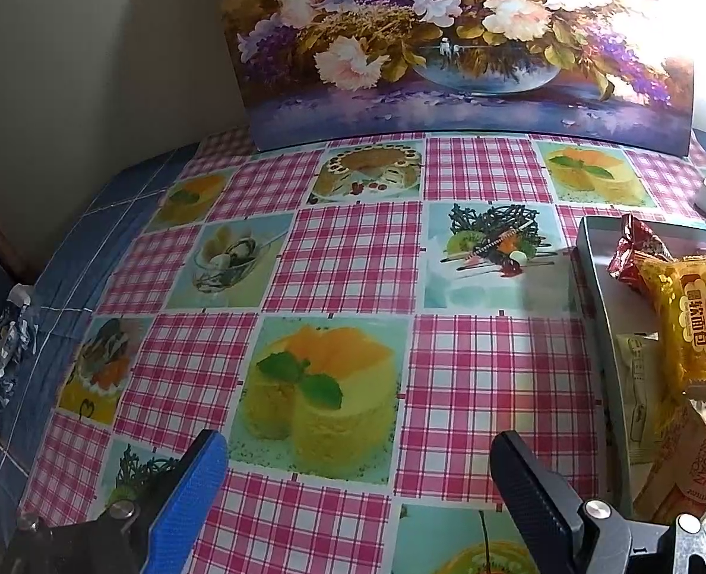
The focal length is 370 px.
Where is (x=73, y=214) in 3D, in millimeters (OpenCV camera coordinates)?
(-781, -234, 791)

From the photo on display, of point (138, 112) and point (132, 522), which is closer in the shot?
point (132, 522)

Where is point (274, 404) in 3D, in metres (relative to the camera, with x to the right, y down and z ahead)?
(-0.053, 0.078, 0.231)

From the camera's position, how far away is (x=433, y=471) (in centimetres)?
18.1

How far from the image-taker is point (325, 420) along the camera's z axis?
216 millimetres

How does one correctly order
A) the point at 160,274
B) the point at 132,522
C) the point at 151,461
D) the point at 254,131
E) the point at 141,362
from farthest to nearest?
the point at 254,131 > the point at 160,274 > the point at 141,362 > the point at 151,461 > the point at 132,522

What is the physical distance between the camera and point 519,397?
0.195m

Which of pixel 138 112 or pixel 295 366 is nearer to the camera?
pixel 295 366

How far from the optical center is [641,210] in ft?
0.858

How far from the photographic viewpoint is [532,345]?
21.3 cm

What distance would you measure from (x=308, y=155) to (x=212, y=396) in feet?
1.013

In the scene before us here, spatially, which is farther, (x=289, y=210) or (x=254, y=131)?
(x=254, y=131)

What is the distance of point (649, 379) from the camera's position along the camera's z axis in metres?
0.156

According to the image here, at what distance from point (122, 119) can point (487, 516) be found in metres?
0.822

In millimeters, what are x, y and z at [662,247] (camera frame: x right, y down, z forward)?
(209, -36, 181)

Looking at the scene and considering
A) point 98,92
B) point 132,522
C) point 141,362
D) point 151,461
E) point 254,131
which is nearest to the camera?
point 132,522

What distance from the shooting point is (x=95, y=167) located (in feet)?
2.173

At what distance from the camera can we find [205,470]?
87 millimetres

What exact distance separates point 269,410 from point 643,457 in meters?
0.240

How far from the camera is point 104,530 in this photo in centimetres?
5.2

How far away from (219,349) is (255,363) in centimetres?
3.9

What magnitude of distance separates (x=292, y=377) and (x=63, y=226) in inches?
41.33

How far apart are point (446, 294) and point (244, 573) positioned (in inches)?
9.05
